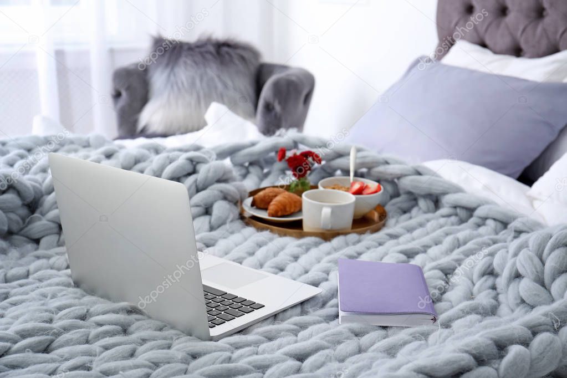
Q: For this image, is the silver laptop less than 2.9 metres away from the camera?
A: Yes.
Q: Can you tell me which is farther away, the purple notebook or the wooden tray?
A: wooden tray
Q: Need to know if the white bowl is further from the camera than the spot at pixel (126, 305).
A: Yes.
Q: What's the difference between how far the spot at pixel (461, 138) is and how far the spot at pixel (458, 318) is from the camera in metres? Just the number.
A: 0.67
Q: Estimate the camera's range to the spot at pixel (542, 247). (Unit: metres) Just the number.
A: 1.48
